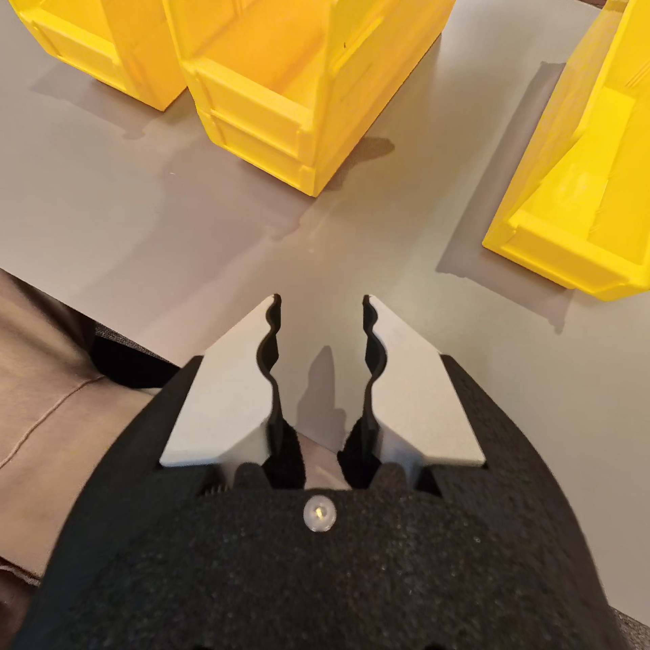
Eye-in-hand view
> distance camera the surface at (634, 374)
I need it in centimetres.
Roughly 20.9 centimetres.
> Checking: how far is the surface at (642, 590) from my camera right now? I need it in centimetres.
Estimated at 17.2 centimetres.
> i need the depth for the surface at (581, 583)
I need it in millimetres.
Around 45 millimetres.
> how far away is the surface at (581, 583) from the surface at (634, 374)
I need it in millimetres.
255 millimetres or so.
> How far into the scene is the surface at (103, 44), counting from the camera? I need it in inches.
Depth: 8.0 inches.
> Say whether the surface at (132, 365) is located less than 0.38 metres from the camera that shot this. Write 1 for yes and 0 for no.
1
